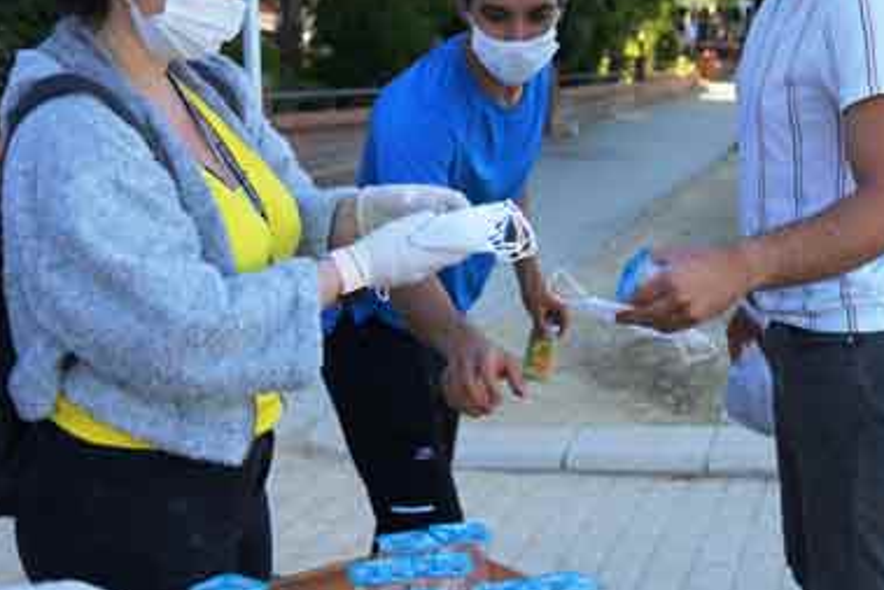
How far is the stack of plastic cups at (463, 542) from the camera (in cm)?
199.6
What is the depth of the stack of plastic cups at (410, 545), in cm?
195.3
